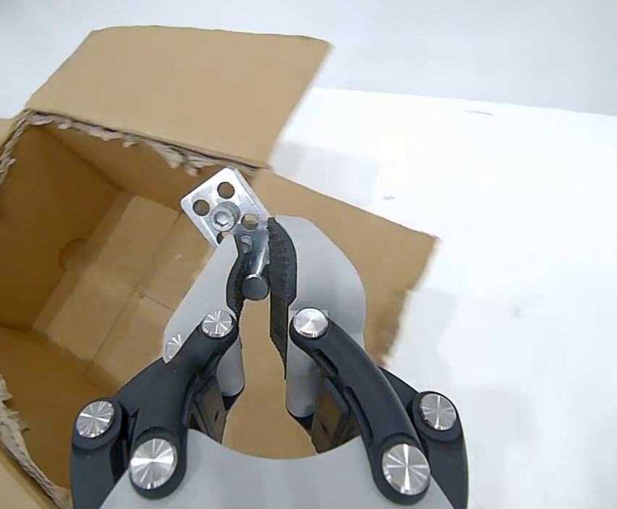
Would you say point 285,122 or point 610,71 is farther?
point 610,71

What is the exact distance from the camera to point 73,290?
0.43 m

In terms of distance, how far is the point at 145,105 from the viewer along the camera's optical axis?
281 millimetres

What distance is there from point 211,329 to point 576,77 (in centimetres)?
154.3

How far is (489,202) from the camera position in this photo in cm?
34.9

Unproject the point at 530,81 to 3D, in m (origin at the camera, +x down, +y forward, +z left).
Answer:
(-0.603, 1.169, -0.775)

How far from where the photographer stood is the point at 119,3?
208.3 cm

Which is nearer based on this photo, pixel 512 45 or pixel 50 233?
pixel 50 233

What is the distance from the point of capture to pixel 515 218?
0.34m

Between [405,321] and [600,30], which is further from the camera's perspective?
[600,30]

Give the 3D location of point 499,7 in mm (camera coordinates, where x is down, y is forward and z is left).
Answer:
(-999, 1322, -775)

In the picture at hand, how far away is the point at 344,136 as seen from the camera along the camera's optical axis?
0.42m

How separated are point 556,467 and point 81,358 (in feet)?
1.53

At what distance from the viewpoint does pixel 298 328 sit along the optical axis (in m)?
0.09

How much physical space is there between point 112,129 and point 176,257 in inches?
6.65

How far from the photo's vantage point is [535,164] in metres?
0.35

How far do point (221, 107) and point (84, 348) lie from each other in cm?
32.4

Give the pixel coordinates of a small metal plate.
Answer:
(220,208)
